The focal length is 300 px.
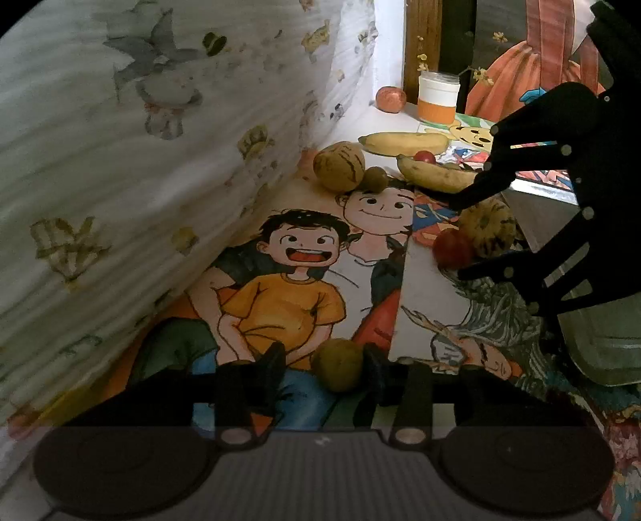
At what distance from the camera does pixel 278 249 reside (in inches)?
9.37

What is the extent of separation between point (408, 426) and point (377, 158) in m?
0.377

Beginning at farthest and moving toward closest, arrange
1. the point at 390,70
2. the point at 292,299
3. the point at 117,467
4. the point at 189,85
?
the point at 390,70
the point at 292,299
the point at 189,85
the point at 117,467

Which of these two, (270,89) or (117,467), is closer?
(117,467)

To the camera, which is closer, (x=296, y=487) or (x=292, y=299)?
(x=296, y=487)

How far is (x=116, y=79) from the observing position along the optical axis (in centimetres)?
7.8

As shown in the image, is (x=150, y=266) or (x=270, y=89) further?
(x=270, y=89)

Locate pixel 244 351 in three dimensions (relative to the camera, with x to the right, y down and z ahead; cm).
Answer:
(-4.6, 4.4, 16.9)

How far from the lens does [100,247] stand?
10.0cm

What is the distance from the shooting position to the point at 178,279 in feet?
0.524

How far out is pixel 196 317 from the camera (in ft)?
0.602

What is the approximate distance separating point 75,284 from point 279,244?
0.550ft

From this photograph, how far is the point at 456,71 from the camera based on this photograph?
0.640 m

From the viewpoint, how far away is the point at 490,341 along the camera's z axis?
16.5cm

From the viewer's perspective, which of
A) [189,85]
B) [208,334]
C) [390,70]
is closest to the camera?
[189,85]

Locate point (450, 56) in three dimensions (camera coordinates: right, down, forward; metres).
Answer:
(0.366, -0.633, 0.615)

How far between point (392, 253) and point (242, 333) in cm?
13.4

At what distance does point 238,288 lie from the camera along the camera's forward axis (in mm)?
205

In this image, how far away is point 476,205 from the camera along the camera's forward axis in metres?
0.214

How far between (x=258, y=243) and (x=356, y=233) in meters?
0.085

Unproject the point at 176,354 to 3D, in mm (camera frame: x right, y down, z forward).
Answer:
(-90, 47, 162)

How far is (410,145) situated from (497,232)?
22.1 centimetres

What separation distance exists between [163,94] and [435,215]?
25.8cm
